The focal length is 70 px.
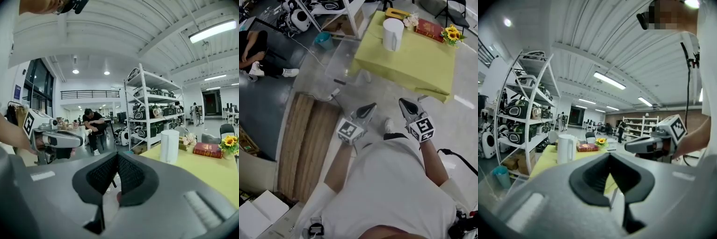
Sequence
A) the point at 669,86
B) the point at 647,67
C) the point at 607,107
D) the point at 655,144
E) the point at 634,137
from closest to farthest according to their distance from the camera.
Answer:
1. the point at 655,144
2. the point at 647,67
3. the point at 669,86
4. the point at 634,137
5. the point at 607,107

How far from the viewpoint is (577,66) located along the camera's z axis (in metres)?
2.11

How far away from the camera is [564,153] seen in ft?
1.65

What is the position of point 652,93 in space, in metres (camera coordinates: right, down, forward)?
(2.514, -1.221, 2.578)

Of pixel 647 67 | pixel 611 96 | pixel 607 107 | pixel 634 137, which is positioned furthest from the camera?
pixel 607 107

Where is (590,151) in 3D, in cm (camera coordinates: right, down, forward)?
(-9.5, 41.6, 89.3)

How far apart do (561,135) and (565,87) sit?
4.45m

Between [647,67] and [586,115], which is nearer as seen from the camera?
[647,67]

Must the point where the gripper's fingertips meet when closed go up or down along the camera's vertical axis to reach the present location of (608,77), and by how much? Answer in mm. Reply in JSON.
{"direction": "up", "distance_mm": 1353}

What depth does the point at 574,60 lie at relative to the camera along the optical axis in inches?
72.07

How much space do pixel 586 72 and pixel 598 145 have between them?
8.569 feet

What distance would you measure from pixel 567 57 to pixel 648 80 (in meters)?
2.80

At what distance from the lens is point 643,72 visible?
5.481ft

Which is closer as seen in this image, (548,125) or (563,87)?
(548,125)

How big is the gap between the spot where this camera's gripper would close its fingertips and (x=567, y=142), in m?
0.49

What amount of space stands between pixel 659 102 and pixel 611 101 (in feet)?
10.10

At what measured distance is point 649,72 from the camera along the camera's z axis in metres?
1.55

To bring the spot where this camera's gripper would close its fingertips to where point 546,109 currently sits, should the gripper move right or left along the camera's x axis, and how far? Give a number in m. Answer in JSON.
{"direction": "left", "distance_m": 1.420}

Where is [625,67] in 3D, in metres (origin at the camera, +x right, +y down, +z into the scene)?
(0.804, -1.586, 1.705)

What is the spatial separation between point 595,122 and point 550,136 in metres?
4.26

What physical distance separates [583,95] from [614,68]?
3.54 meters

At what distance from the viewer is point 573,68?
223.0 centimetres

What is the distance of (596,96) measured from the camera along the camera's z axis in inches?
182.97

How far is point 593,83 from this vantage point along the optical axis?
311.9 centimetres

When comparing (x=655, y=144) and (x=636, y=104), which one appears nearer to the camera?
(x=655, y=144)

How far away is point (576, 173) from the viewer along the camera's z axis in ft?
0.19

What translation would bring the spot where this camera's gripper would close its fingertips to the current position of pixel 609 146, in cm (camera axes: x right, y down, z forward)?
(47.1, 106.0, 265.6)
